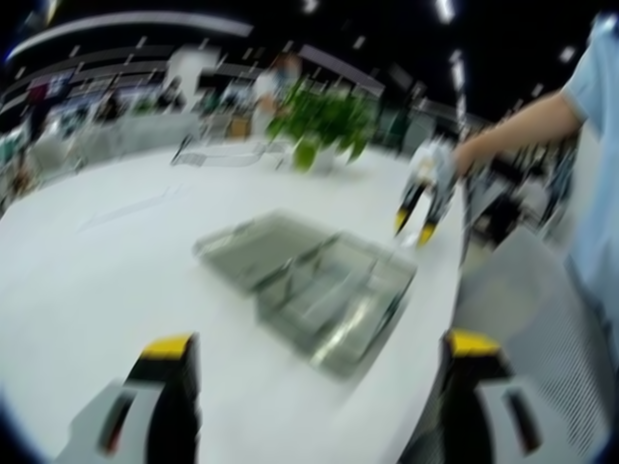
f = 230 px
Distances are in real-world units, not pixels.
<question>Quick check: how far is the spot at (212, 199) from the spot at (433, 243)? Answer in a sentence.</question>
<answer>The distance is about 0.482 m.</answer>
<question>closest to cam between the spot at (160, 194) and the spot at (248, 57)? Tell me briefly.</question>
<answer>Looks like the spot at (160, 194).</answer>
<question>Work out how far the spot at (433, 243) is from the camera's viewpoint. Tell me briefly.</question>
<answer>Roughly 0.439 m.</answer>
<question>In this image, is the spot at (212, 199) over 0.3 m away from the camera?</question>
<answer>Yes.</answer>
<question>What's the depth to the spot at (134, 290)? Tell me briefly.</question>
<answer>About 0.210 m from the camera.</answer>
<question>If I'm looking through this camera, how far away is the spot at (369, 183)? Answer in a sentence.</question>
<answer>I'd estimate 0.765 m.</answer>
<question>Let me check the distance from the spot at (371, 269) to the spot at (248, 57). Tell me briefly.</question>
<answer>roughly 5.904 m</answer>
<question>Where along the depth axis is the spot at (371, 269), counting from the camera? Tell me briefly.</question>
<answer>Around 0.296 m.</answer>
